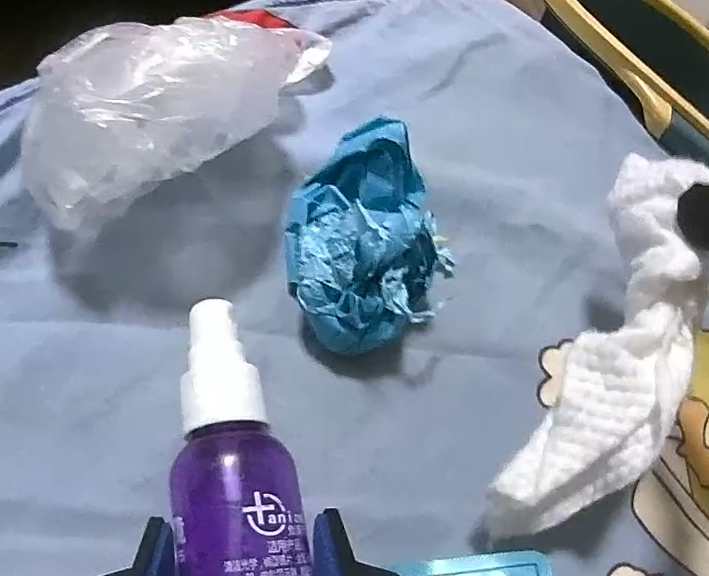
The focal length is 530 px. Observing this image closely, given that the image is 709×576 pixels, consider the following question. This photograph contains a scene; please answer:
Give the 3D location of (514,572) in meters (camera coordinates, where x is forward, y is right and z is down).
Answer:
(0.117, 0.044, 0.068)

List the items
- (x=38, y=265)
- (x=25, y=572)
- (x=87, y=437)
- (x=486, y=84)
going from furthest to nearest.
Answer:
(x=486, y=84) > (x=38, y=265) > (x=87, y=437) > (x=25, y=572)

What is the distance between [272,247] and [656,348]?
122mm

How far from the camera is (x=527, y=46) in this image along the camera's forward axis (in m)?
0.273

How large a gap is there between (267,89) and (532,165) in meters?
0.122

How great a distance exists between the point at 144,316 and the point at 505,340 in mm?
118

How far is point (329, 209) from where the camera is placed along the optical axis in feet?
0.537

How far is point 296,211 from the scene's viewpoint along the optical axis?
166 mm

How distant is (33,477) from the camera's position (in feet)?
0.389

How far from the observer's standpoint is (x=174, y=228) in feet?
0.545

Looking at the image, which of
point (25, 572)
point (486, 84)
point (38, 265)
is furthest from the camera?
point (486, 84)

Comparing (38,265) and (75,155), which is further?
(38,265)

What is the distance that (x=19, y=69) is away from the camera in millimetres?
521

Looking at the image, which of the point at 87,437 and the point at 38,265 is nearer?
the point at 87,437

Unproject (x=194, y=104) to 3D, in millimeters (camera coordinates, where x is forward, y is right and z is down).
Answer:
(142, -43, -54)

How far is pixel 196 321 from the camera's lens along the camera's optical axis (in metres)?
0.139

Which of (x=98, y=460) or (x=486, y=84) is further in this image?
(x=486, y=84)

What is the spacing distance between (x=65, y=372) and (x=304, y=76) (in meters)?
0.152

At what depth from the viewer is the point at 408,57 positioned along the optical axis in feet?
0.792

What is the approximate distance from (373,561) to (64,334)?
0.372 feet

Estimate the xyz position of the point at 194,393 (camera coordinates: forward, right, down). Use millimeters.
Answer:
(124, -39, 25)

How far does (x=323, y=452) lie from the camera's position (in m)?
0.144

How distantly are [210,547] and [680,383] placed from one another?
0.433 feet
